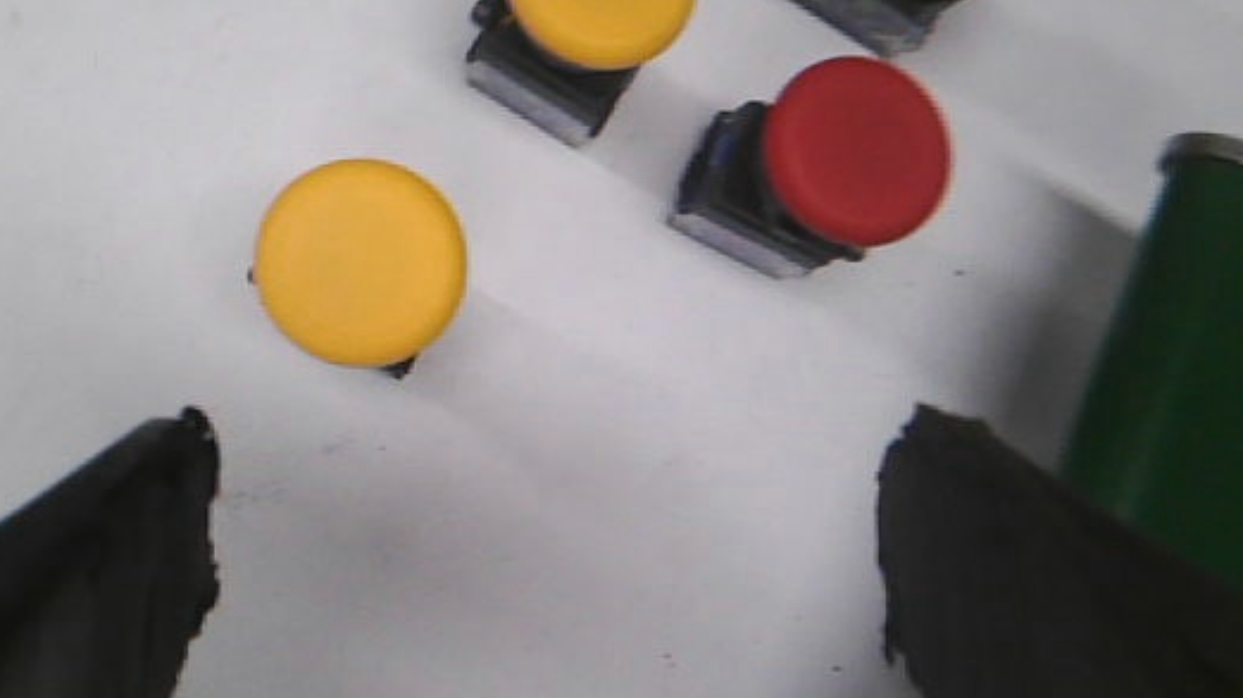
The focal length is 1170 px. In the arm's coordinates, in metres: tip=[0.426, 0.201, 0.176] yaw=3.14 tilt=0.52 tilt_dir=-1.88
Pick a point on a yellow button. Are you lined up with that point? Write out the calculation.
Yellow button: at (358, 272)
Going straight down, the gripper lands at: (413, 455)
Gap right in the image ≈ -0.018 m
Gap up in the image ≈ 0.037 m
Image right, in the arm's axes = (cos(yaw), sin(yaw)) = (cos(3.14), sin(3.14)) = (-1.000, 0.002)
Image up, in the arm's axes = (-sin(yaw), cos(yaw)) = (-0.002, -1.000)
Move = gap right × image right + gap up × image up = -0.018 × (-1.000, 0.002) + 0.037 × (-0.002, -1.000) = (0.018, -0.037) m
Target = tip + move = (0.426, 0.201) + (0.018, -0.037) = (0.444, 0.164) m
Length of the move = √(0.018² + (-0.037)²) = 0.041 m
Lined up (within 0.02 m)? 0.041 ≥ 0.02, so no
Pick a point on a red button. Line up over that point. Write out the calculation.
Red button: at (856, 136)
Going straight down, the gripper lands at: (413, 455)
Gap right in the image ≈ 0.078 m
Gap up in the image ≈ 0.069 m
Image right, in the arm's axes = (cos(yaw), sin(yaw)) = (cos(3.14), sin(3.14)) = (-1.000, 0.002)
Image up, in the arm's axes = (-sin(yaw), cos(yaw)) = (-0.002, -1.000)
Move = gap right × image right + gap up × image up = 0.078 × (-1.000, 0.002) + 0.069 × (-0.002, -1.000) = (-0.078, -0.069) m
Target = tip + move = (0.426, 0.201) + (-0.078, -0.069) = (0.348, 0.132) m
Length of the move = √((-0.078)² + (-0.069)²) = 0.104 m
Lined up to begin with (within 0.02 m)? 0.104 ≥ 0.02, so no
